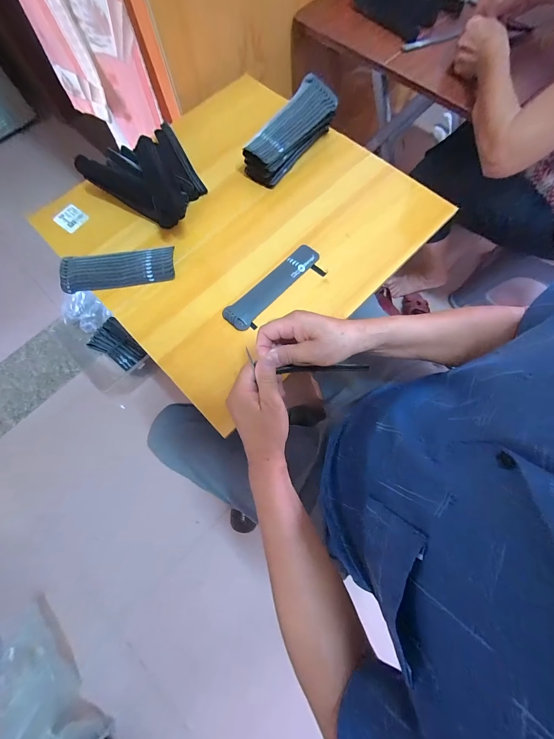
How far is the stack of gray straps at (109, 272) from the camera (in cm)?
49.7
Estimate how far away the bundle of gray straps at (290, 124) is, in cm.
53.8
